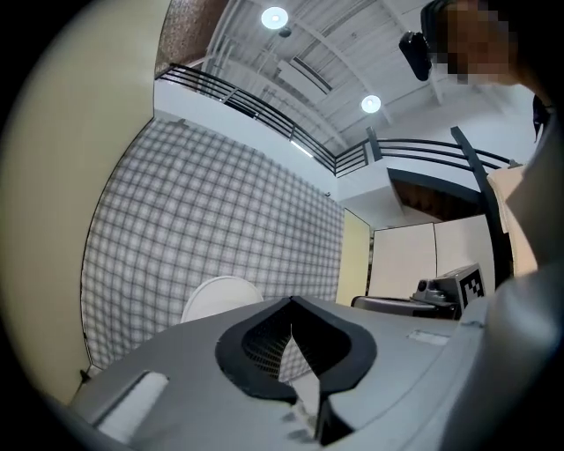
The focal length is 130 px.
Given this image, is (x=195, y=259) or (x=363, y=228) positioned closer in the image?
(x=195, y=259)

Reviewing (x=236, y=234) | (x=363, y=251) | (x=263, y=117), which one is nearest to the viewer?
(x=236, y=234)

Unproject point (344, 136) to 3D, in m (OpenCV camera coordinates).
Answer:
(1.636, -2.484, 3.098)

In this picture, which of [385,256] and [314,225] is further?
[385,256]

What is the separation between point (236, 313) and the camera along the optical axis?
7.7cm

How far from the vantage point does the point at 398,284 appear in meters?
1.37

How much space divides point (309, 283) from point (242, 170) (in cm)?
94.5

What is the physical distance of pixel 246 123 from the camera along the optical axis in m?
1.60

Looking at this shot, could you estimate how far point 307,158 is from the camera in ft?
7.34

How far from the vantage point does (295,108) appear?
2.75 m

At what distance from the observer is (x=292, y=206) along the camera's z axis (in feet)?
3.16

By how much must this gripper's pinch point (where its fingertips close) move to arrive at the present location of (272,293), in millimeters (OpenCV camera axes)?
(-84, 371, 674)

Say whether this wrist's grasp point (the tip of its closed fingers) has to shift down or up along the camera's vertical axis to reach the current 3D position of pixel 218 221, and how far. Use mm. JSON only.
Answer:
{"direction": "up", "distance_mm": 81}

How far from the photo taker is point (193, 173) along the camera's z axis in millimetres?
646

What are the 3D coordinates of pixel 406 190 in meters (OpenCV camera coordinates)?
(2.105, -0.623, 1.787)

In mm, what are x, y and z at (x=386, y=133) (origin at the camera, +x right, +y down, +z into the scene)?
(2577, -2373, 2477)

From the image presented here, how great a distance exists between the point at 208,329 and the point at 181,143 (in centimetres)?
102.0

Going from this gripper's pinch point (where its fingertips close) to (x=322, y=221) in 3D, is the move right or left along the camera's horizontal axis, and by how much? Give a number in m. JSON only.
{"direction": "right", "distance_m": 0.328}

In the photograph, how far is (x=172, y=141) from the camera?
602 millimetres

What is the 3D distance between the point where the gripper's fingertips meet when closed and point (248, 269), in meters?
0.67

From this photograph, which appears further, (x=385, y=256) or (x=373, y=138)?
(x=373, y=138)

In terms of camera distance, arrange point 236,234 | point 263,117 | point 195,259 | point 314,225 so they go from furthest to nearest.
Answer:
point 263,117 > point 314,225 > point 236,234 > point 195,259

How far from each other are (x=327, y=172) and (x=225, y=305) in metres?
2.73

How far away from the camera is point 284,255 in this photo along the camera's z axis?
2.858 ft

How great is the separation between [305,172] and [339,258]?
1543 mm

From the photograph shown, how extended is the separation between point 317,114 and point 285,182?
320.9 centimetres

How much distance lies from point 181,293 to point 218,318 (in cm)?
70.7
